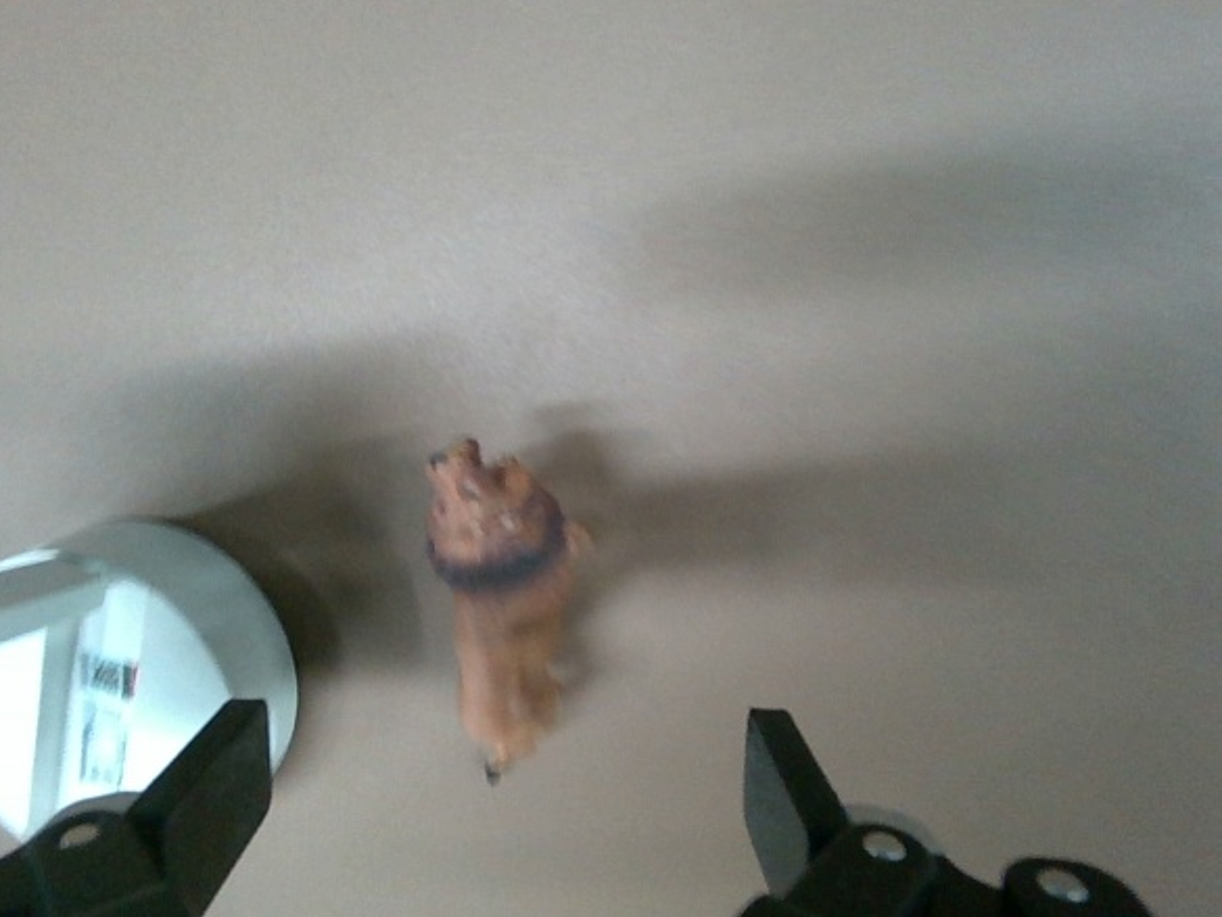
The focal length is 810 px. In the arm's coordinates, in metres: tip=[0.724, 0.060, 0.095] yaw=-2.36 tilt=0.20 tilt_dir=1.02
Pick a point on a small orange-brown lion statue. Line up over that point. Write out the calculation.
Small orange-brown lion statue: at (498, 606)
Going straight down, the gripper lands at: (591, 596)
Gap right in the image ≈ -0.011 m
Gap up in the image ≈ 0.020 m
Image right, in the arm's axes = (cos(yaw), sin(yaw)) = (cos(-2.36), sin(-2.36)) = (-0.710, -0.704)
Image up, in the arm's axes = (-sin(yaw), cos(yaw)) = (0.704, -0.710)
Move = gap right × image right + gap up × image up = -0.011 × (-0.710, -0.704) + 0.020 × (0.704, -0.710) = (0.022, -0.006) m
Target = tip + move = (0.724, 0.060) + (0.022, -0.006) = (0.746, 0.054) m
Distance to move = √(0.022² + (-0.006)²) = 0.023 m
Lined up to begin with (within 0.02 m)? 0.023 ≥ 0.02, so no
